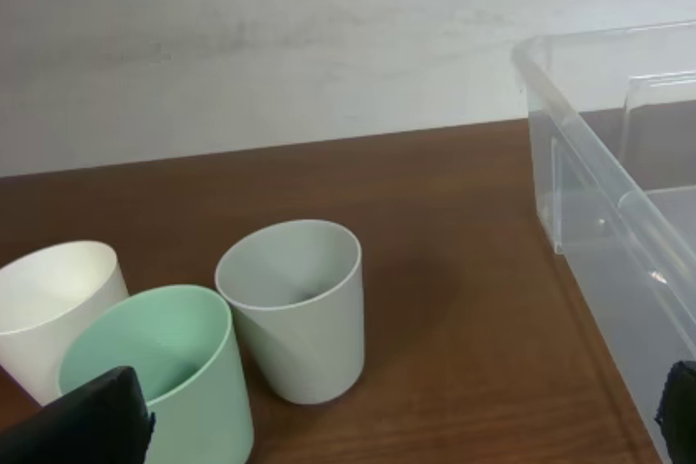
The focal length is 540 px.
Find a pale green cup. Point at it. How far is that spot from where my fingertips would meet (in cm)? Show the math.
Where the fingertips would meet: pixel (405, 393), depth ≈ 9.5 cm
Pale green cup: pixel (163, 333), depth ≈ 28.1 cm
Forward = object depth - fingertip depth = 28.1 - 9.5 = 18.6 cm
Right of the fingertips ≈ -12.9 cm
Down from the fingertips ≈ 3.5 cm
Total distance = sqrt(forward^2 + right^2 + down^2) = sqrt(18.6^2 + (-12.9)^2 + 3.5^2) = 22.9 cm
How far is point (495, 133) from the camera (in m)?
0.600
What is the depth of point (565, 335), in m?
0.335
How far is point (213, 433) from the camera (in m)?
0.241
